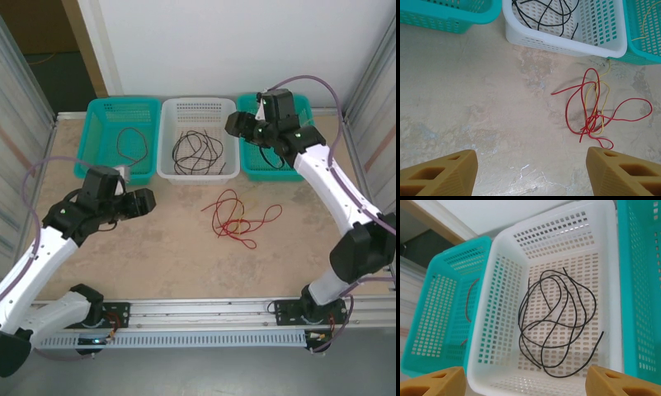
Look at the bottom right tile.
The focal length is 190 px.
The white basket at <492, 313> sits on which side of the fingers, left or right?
left

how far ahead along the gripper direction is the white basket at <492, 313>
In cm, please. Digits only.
28.7

